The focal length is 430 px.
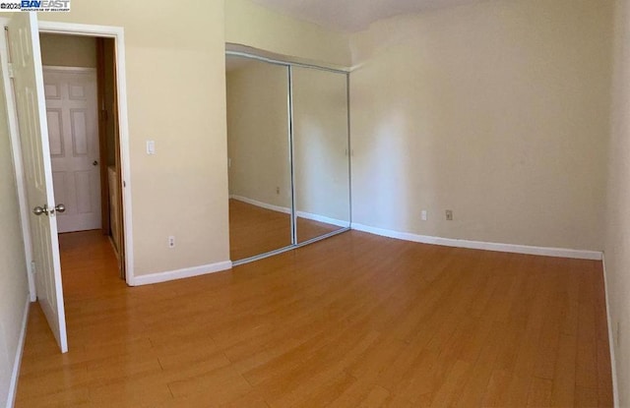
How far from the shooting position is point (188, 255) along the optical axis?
4.09 m

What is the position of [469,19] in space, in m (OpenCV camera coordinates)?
(1.70, -2.04, 4.73)

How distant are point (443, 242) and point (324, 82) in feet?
8.26

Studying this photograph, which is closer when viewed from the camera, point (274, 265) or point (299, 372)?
point (299, 372)

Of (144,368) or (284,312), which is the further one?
(284,312)

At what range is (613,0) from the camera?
390 centimetres

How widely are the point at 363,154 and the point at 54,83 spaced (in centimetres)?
423

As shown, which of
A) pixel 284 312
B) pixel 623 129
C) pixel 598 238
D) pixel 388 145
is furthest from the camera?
pixel 388 145

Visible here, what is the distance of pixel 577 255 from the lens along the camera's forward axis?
445 cm

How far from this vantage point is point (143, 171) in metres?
3.76

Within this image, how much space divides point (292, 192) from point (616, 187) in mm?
3285

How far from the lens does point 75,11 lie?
10.9ft

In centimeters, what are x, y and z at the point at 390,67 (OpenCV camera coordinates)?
(94, -172, 539)

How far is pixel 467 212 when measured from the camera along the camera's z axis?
16.4 ft

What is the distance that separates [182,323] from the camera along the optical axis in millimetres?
3078

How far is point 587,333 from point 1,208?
3.79m

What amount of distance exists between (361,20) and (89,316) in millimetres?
4256

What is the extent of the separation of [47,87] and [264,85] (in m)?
3.09

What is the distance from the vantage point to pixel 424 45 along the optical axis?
507 centimetres

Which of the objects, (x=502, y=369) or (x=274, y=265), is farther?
(x=274, y=265)

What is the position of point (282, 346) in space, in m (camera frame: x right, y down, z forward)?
(-0.21, 0.91, 2.74)

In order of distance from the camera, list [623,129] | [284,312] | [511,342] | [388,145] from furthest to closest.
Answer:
[388,145]
[284,312]
[511,342]
[623,129]

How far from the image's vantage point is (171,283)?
3.91 meters
